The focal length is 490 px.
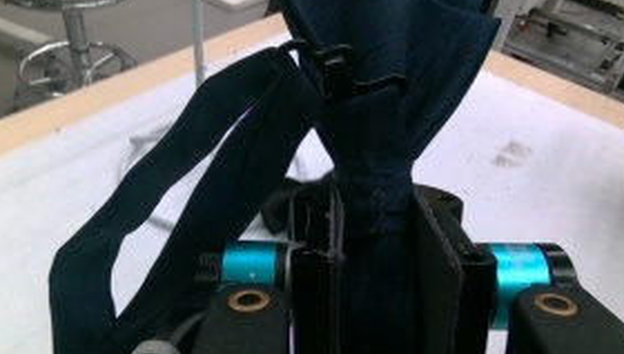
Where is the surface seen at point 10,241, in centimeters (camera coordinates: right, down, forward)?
(-18.6, 4.0, 30.1)

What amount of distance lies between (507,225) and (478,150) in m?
0.10

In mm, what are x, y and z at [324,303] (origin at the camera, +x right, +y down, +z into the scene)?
(2, 21, 77)

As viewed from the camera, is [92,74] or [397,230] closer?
[397,230]

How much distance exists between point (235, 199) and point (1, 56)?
1.90 meters

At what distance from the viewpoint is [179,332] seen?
73mm

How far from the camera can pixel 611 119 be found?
554mm

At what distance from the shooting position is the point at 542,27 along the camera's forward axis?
2.46m

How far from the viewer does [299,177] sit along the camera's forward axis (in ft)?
1.24

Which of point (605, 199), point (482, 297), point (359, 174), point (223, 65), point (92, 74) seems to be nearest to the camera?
point (482, 297)

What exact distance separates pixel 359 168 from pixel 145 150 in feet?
1.04

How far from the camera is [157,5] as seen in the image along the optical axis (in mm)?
2089

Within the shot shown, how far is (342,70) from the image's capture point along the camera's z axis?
9.3 cm

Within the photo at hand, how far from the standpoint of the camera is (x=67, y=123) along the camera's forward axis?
0.42 m

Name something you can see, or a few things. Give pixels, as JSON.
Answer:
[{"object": "navy bow tie", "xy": [377, 79]}]

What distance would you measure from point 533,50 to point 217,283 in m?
2.48

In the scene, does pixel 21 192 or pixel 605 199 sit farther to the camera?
pixel 605 199

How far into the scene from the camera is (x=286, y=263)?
0.270 ft
